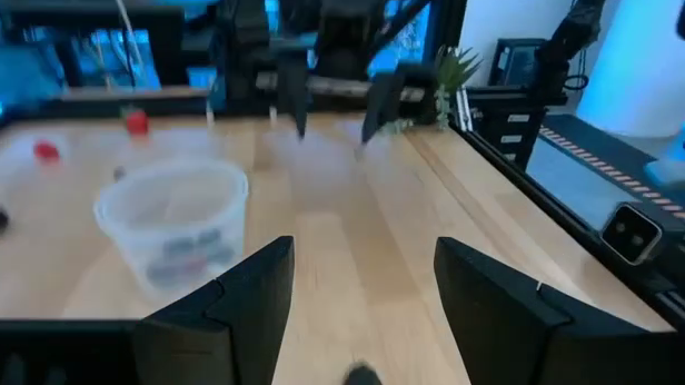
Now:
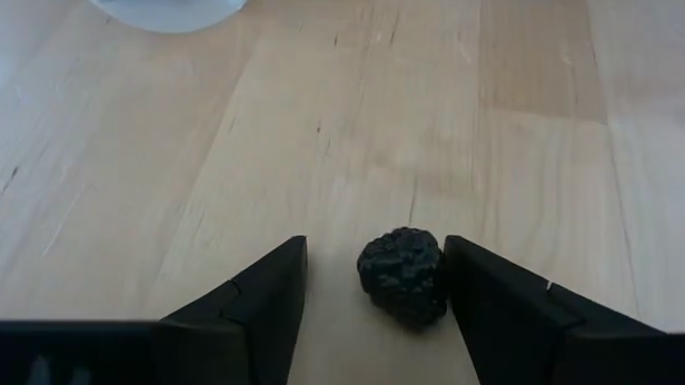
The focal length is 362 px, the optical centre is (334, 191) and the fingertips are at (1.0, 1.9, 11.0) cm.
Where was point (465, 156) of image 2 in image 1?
[369, 329]
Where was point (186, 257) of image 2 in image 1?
out of view
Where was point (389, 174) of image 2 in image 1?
[338, 346]
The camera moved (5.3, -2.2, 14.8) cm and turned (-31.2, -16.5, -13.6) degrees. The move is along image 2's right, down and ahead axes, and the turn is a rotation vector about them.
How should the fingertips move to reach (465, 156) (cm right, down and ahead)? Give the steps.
Same point in image 1: (369, 329)
Lens distortion: small, but there's too little parallax to triangulate reliably
Depth by eye ≈ 12.3 cm
Right of the camera = (x - centre x) * depth / focal length = (465 - 334) * 12.3 / 362 = 4.5 cm
Down from the camera = (y - centre y) * depth / focal length = (156 - 191) * 12.3 / 362 = -1.2 cm
From the fingertips = (right, down, depth) - fingertips = (4.5, -1.2, 12.3) - (1.0, 1.9, 11.0) = (3.5, -3.1, 1.3) cm
Between the fingers? no
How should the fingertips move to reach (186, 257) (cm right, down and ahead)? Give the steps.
Same point in image 1: out of view, so can't triangulate
Depth by eye ≈ 10.8 cm
Right of the camera = (x - centre x) * depth / focal length = (186 - 334) * 10.8 / 362 = -4.4 cm
Down from the camera = (y - centre y) * depth / focal length = (257 - 191) * 10.8 / 362 = 2.0 cm
From the fingertips = (right, down, depth) - fingertips = (-4.4, 2.0, 10.8) - (1.0, 1.9, 11.0) = (-5.4, 0.1, -0.2) cm
Between the fingers? no
